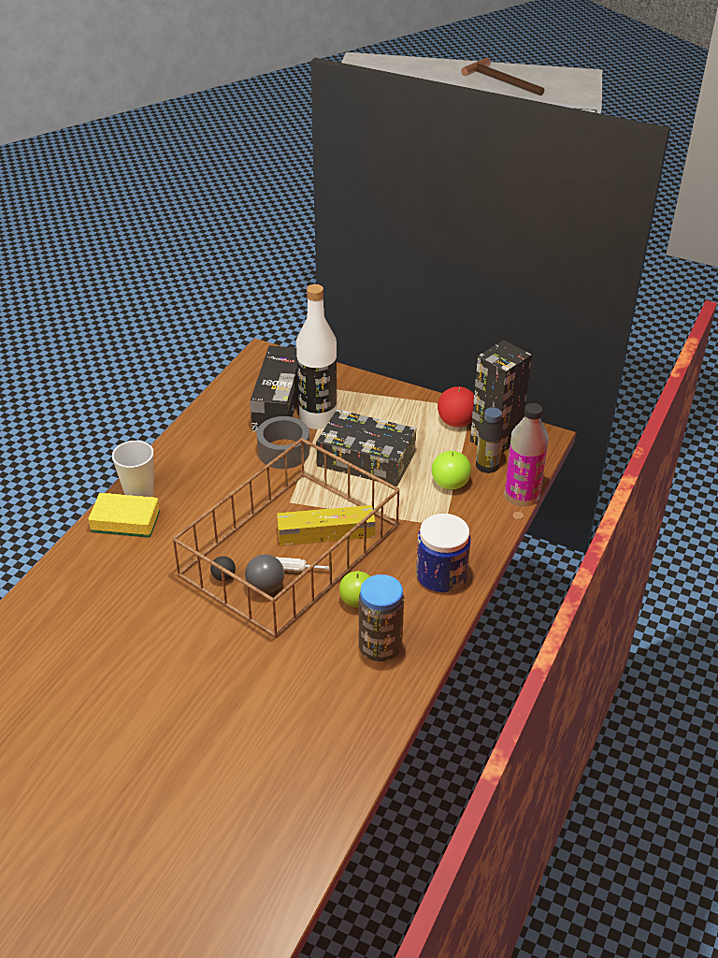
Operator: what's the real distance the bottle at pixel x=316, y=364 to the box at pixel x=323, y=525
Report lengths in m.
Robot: 0.34 m.
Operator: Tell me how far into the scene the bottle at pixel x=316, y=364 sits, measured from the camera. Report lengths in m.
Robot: 2.16 m.
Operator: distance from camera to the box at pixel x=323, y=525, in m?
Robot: 2.00 m.
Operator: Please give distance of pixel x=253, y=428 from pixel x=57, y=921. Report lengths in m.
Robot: 1.03 m.
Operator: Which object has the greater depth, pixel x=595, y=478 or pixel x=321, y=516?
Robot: Pixel x=595, y=478.
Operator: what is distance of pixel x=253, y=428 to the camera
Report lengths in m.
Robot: 2.25 m.
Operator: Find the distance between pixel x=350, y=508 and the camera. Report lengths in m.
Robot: 2.03 m.
